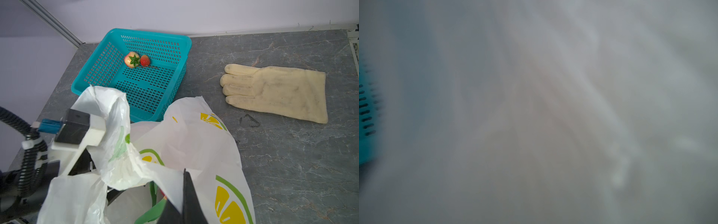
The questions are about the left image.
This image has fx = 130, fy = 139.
To pick up the glove located at (276, 91), how wide is it across? A rough figure will do. -> 5 inches
Now determine: the glove located at (276, 91) or the strawberry located at (132, 60), which is farther from the camera? -> the strawberry
